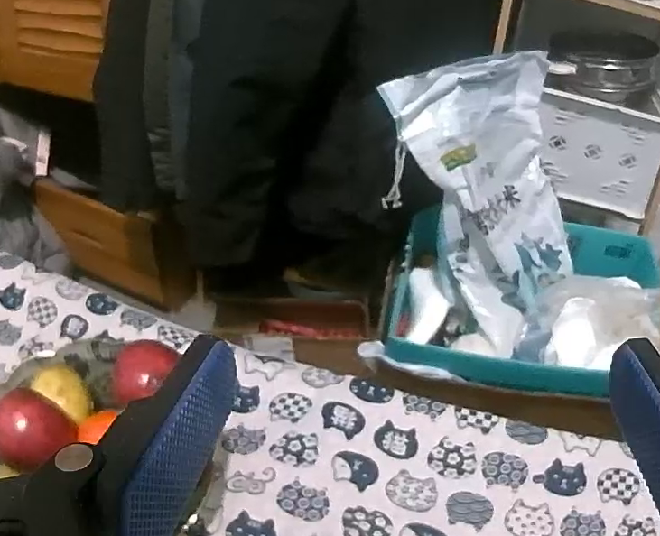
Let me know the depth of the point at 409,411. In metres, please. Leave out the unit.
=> 0.486
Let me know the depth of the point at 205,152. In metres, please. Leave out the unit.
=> 0.642
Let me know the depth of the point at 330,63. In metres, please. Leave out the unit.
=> 0.626
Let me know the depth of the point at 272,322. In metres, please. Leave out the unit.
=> 0.966
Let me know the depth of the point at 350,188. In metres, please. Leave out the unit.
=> 0.716
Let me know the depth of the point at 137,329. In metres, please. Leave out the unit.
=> 0.555
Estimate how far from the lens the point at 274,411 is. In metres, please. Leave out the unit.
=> 0.495
